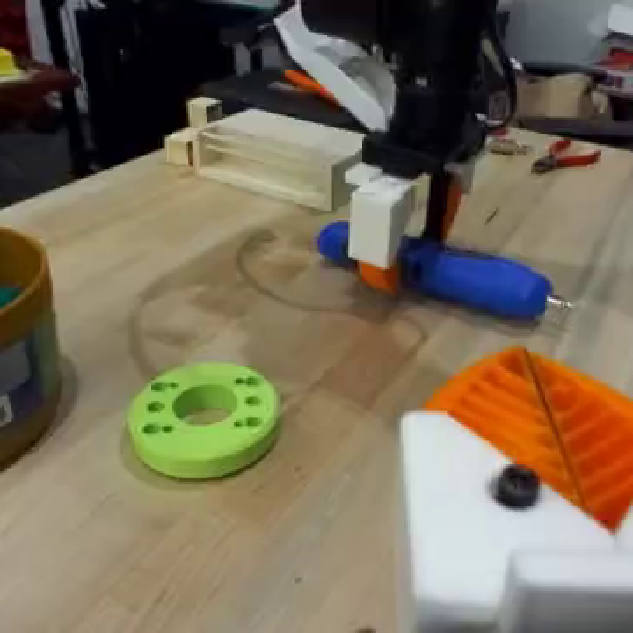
the green disc camera range (centimeters): 36
the green disc aperture needed (centimeters): 8
